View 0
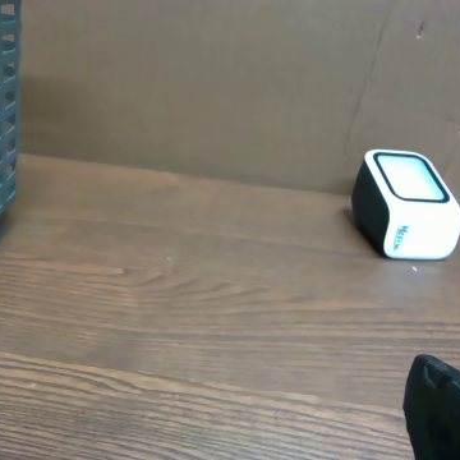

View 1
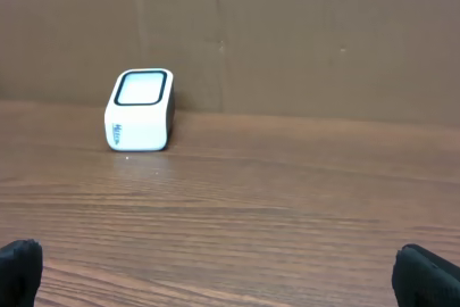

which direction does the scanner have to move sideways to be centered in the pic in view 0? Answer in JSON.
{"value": "left"}
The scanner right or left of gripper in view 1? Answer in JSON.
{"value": "left"}
